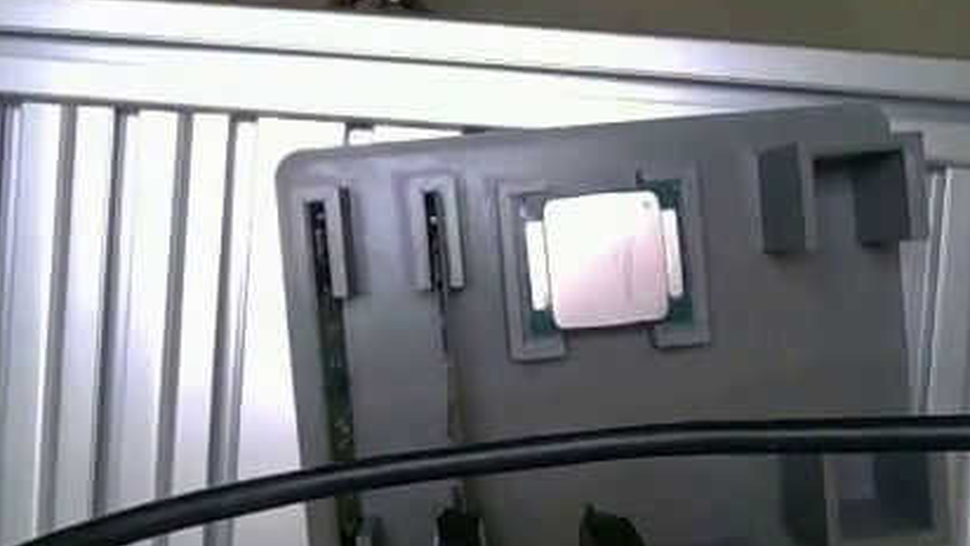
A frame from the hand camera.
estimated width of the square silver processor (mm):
48
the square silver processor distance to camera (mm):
298
